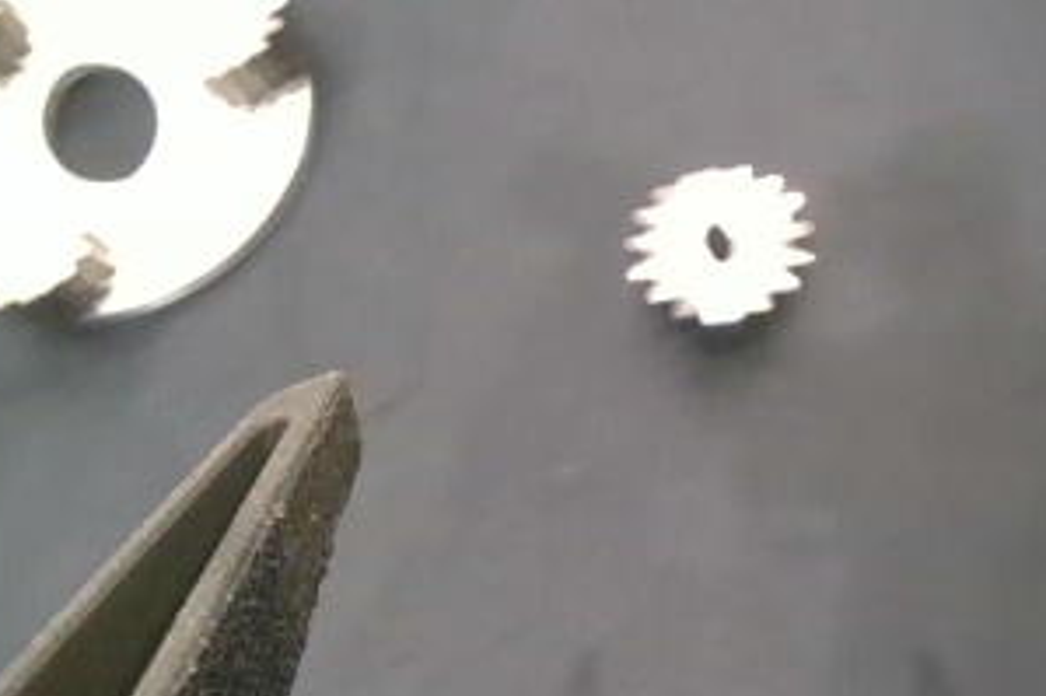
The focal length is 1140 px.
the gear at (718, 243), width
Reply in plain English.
roughly 51 mm

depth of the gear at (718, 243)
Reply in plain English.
The gear at (718, 243) sits about 361 mm away.

